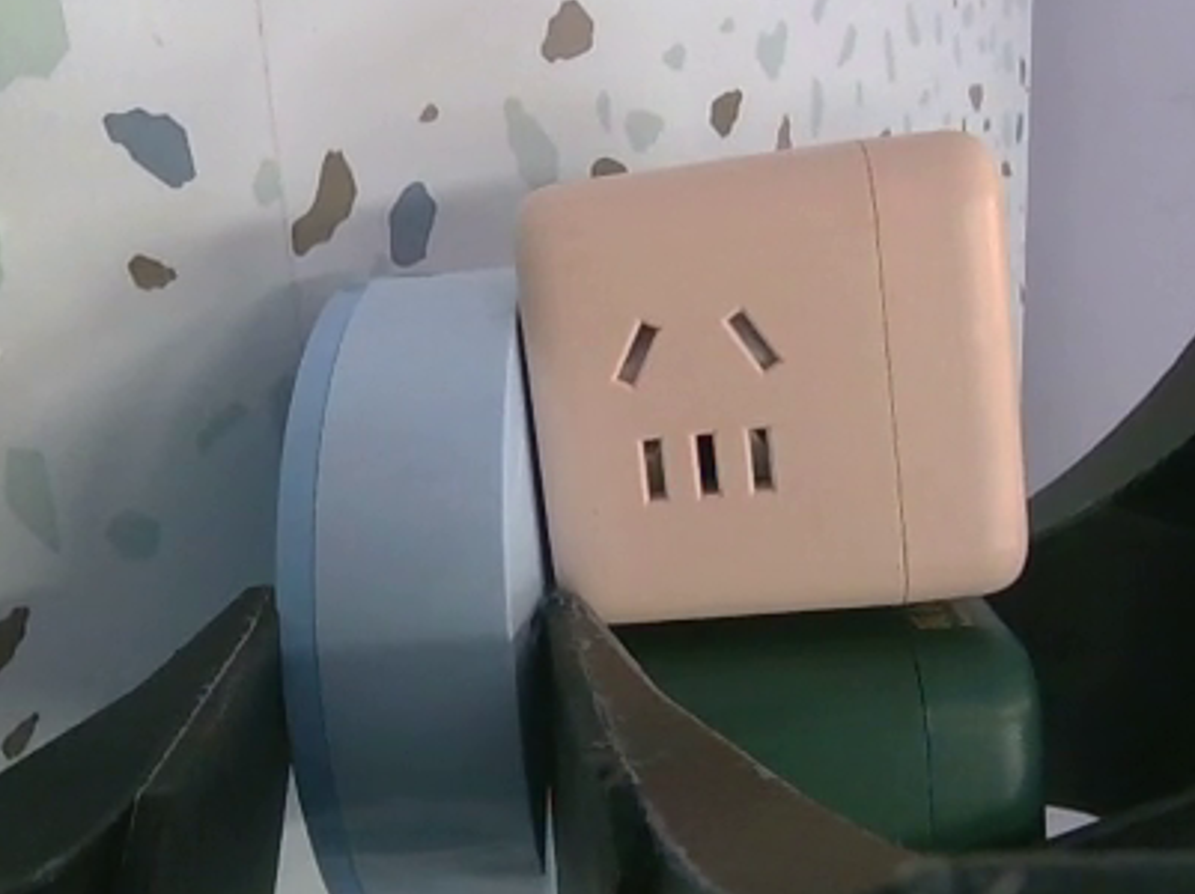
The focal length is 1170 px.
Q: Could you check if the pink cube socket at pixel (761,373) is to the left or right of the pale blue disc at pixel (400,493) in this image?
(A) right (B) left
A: (A)
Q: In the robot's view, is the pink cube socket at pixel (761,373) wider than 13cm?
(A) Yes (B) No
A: (B)
